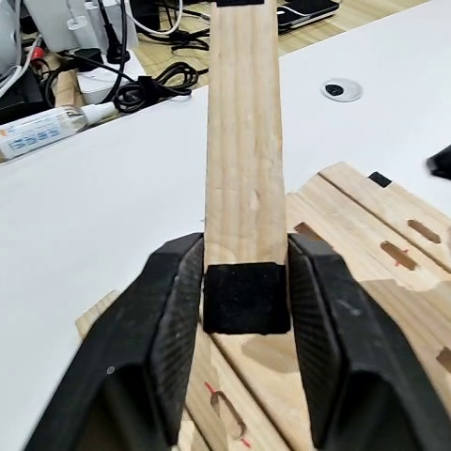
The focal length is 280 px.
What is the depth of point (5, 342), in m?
0.222
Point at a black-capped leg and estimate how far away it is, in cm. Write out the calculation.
Pixel: (243, 140)
Endpoints: (207, 167), (282, 167)
Apparent size = 282 - 207 = 75 px
Physical size ~ 2.8 cm
Distance = focal length * physical size / apparent size = 280 * 2.8 / 75 = 10.5 cm
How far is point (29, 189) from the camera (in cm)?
30.7
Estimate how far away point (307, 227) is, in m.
0.254
